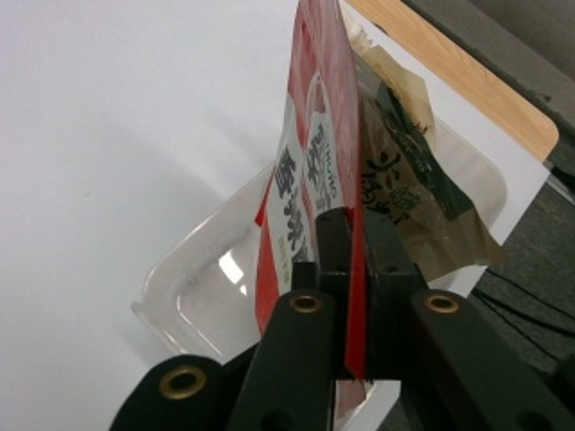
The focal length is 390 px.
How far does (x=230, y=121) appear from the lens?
1.190ft

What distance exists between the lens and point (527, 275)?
105.0cm

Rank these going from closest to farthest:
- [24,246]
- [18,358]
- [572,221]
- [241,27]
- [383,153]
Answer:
1. [383,153]
2. [18,358]
3. [24,246]
4. [241,27]
5. [572,221]

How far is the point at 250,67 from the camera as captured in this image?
39.0cm

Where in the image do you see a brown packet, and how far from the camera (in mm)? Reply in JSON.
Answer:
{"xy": [403, 180], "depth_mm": 231}

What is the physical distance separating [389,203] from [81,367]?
232 mm

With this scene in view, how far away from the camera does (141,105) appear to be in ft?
1.17

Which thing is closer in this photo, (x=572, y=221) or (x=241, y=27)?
(x=241, y=27)

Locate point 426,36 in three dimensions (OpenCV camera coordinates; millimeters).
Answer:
(174, -223, 473)

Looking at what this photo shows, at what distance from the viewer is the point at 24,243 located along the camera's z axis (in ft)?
0.98

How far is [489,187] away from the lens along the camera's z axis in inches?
11.07

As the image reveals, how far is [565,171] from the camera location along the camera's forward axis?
119.3 centimetres

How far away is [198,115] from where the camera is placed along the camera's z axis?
0.36 m

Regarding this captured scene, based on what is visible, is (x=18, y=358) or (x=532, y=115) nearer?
(x=18, y=358)

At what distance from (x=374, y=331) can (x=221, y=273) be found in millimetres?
242

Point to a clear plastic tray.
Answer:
(196, 290)

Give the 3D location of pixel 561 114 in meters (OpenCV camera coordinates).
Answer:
(0.954, -0.354, 1.283)

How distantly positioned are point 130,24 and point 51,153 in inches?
6.11

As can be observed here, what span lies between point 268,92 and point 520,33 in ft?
4.87
